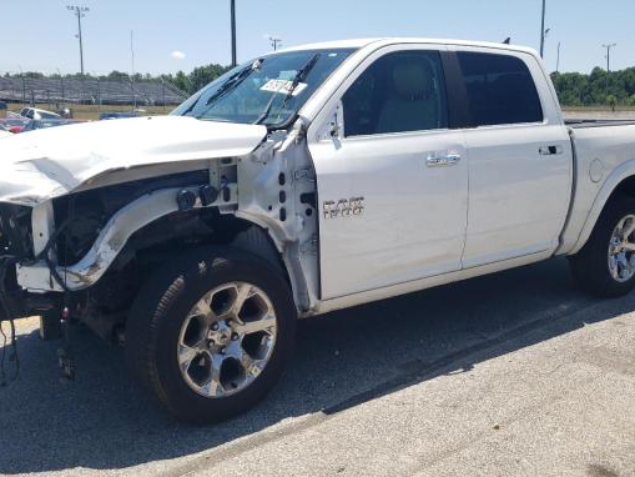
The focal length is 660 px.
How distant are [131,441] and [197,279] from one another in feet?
2.91

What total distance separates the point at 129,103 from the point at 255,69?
251ft

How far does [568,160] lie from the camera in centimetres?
488

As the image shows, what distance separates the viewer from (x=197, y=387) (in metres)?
3.35

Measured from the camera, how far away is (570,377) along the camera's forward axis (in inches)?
158

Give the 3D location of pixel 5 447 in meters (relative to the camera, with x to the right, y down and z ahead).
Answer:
(-1.54, 1.03, 3.25)

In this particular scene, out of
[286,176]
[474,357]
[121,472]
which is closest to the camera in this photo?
[121,472]

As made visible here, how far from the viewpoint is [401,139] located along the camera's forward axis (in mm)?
4010

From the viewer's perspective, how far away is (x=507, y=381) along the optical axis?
13.0ft

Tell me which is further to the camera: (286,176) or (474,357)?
(474,357)

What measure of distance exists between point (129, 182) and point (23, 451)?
1.41 meters

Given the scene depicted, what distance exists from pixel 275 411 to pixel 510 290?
118 inches

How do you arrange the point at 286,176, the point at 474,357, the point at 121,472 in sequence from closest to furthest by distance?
the point at 121,472, the point at 286,176, the point at 474,357

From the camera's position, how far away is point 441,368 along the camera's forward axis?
415 centimetres

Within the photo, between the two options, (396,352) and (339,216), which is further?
(396,352)

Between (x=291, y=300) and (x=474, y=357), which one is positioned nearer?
(x=291, y=300)

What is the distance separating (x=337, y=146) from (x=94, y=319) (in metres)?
1.62

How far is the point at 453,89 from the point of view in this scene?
4.36 meters

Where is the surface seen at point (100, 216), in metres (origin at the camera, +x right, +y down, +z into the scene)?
(-1.12, -0.11, 3.40)

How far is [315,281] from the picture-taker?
378 centimetres

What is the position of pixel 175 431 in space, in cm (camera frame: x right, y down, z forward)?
(-74, 100, 340)

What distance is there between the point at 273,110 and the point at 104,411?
1968 mm

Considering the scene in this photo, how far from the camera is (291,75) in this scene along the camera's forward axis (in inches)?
164
